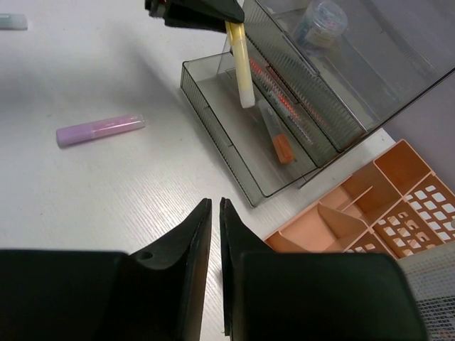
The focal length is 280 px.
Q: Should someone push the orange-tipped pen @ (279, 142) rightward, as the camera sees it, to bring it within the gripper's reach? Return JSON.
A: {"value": "no"}
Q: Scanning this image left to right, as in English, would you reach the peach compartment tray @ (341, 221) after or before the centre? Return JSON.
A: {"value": "after"}
